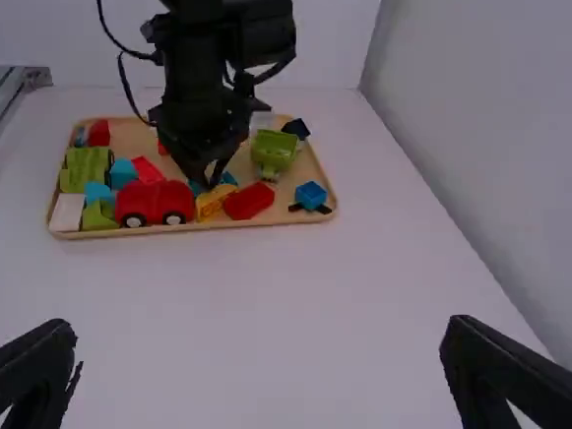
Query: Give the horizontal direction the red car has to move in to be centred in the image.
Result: right
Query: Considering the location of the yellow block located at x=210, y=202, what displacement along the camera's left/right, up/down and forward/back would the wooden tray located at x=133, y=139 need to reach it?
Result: right 14.1cm, down 10.0cm, back 13.5cm
